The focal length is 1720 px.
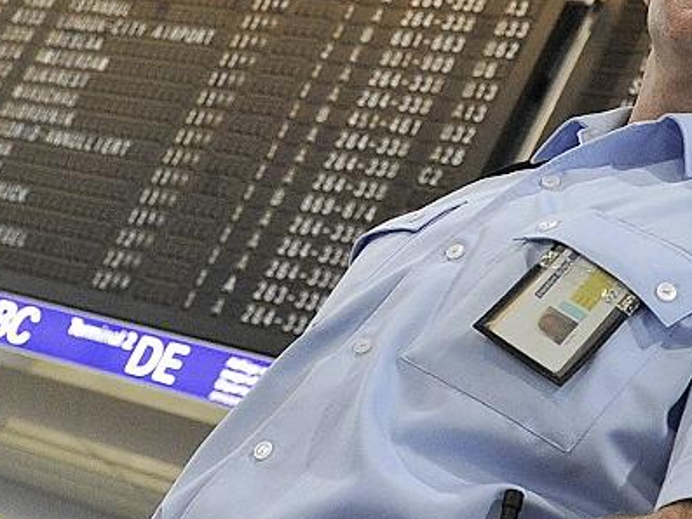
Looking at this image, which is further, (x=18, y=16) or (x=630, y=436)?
(x=18, y=16)

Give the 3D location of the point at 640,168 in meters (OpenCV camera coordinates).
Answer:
(0.22, -0.07, 1.28)

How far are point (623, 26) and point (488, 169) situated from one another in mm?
371

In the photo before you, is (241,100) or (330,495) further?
(241,100)

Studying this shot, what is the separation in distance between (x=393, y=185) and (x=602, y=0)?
0.51 meters

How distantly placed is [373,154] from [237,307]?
37cm

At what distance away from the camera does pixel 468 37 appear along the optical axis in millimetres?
3151

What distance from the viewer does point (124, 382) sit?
2955 mm

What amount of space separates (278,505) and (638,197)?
0.33m

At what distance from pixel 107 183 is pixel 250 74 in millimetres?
346

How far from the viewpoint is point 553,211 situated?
1.22 metres

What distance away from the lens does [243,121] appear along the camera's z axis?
3.22 meters

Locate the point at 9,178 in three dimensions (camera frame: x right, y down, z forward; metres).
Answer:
(-0.66, -0.16, 3.34)

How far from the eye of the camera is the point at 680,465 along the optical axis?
0.95 m

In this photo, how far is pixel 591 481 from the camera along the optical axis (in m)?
1.04

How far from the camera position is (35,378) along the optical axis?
3.12 m

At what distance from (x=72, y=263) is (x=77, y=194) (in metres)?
0.16

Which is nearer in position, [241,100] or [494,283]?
[494,283]

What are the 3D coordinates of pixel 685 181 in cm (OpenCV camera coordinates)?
(23, -5, 120)

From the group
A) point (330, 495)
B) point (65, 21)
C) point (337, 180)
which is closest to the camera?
point (330, 495)

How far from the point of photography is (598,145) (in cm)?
130

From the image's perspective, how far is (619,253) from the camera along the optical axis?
1.10 metres

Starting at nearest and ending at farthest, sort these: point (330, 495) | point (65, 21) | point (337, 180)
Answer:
point (330, 495), point (337, 180), point (65, 21)
